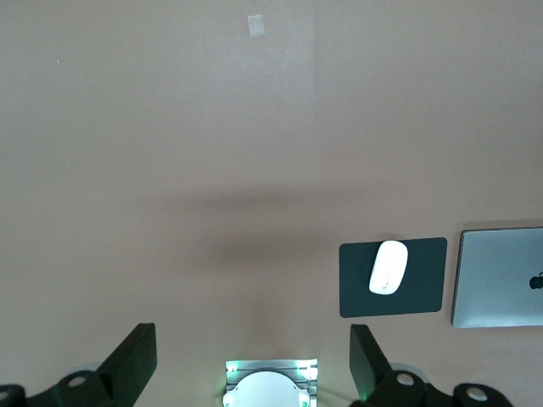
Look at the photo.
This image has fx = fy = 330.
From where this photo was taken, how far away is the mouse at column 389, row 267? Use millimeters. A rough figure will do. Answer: From the lens, the mouse at column 389, row 267 is about 624 mm away.
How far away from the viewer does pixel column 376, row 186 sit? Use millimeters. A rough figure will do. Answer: Pixel column 376, row 186 is at a depth of 594 mm.
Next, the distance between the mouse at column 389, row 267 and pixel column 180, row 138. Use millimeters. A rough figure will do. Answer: The mouse at column 389, row 267 and pixel column 180, row 138 are 450 mm apart.
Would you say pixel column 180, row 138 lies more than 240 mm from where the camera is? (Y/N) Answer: Y
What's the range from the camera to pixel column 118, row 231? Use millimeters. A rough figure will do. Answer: In camera coordinates, pixel column 118, row 231 has a depth of 615 mm.
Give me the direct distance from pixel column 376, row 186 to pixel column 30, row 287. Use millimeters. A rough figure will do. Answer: Pixel column 30, row 287 lies at a distance from pixel column 376, row 186 of about 699 mm.
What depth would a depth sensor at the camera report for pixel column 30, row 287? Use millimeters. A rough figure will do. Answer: Seen from the camera, pixel column 30, row 287 lies at a depth of 647 mm.
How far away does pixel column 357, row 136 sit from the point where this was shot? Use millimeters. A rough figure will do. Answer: From the lens, pixel column 357, row 136 is about 568 mm away.
